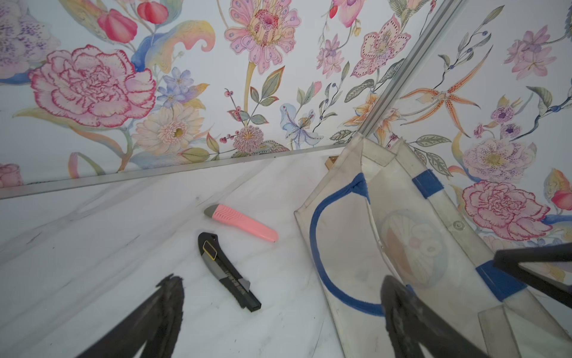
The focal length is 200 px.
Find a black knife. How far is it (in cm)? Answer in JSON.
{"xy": [225, 272], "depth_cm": 34.0}
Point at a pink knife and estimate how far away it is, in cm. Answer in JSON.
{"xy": [244, 221], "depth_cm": 41.7}
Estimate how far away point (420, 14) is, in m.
0.522
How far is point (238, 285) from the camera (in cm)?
33.6
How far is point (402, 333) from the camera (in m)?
0.081
